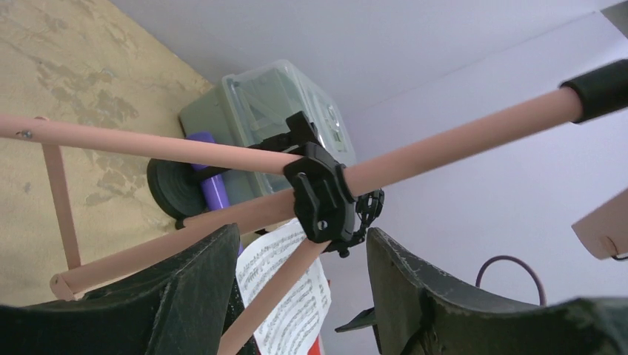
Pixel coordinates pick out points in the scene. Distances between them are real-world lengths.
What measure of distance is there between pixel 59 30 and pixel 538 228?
93.7 cm

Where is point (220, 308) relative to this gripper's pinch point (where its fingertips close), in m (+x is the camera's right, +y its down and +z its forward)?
(-0.028, 0.023, -0.032)

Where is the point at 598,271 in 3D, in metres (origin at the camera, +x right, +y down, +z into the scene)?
(0.599, 0.198, 0.674)

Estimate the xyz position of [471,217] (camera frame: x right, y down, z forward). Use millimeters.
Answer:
(378, 94, 784)

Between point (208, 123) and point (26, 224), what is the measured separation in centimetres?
28.0

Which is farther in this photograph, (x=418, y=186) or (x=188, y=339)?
(x=418, y=186)

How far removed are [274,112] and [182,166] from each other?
6.27 inches

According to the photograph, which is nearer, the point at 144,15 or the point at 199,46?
the point at 144,15

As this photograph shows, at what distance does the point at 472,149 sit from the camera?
0.590ft

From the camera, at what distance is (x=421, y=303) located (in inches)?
2.74

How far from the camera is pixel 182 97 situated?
1.885ft

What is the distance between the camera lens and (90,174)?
0.352m

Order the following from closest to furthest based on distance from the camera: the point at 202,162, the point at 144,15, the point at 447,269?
the point at 202,162, the point at 144,15, the point at 447,269

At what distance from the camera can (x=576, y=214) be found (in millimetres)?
712

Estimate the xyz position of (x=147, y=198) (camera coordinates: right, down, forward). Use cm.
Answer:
(-22.3, 2.6, 41.7)

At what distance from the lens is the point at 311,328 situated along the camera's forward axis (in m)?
0.672

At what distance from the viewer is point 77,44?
1.300 feet

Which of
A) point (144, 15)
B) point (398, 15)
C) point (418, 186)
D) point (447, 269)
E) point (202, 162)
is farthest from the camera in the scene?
point (418, 186)

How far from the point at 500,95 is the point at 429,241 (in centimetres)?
42.4

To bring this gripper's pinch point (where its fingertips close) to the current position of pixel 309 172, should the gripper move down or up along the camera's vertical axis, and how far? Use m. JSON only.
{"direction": "up", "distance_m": 0.028}

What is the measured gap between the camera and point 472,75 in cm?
86.5

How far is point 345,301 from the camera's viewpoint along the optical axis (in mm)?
832

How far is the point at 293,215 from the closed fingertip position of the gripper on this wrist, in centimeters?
6.0

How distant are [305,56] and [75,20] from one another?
40.9cm

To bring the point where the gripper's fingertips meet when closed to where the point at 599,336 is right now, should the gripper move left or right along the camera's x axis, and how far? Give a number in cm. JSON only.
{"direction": "right", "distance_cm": 3.5}

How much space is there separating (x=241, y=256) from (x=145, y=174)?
0.613ft
